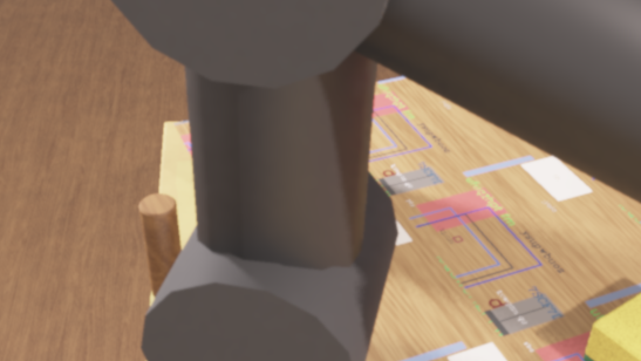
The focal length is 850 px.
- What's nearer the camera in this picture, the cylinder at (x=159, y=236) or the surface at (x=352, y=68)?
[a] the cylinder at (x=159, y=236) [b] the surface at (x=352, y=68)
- b
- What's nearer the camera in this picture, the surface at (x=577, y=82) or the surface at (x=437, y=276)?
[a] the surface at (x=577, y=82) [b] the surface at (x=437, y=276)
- a
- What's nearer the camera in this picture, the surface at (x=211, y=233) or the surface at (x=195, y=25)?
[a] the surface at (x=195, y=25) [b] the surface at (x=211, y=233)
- a
